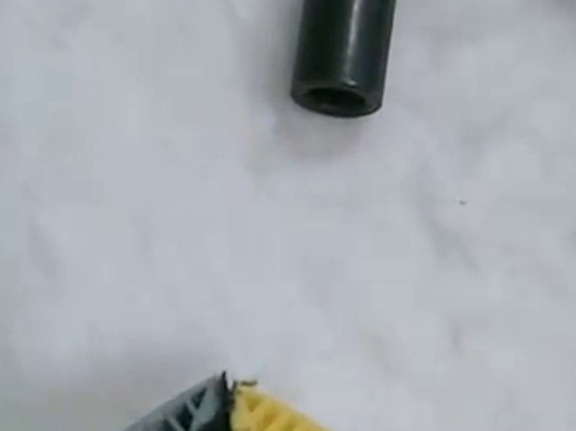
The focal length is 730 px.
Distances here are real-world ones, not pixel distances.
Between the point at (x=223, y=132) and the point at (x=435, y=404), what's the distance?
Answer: 6.9 centimetres
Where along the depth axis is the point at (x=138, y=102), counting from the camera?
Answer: 15.6 centimetres
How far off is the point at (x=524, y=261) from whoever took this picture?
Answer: 13.9 centimetres
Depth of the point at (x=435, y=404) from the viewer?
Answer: 13.5 centimetres
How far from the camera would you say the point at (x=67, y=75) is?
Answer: 15.9 centimetres
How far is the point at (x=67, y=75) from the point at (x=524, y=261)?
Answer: 10.1 centimetres
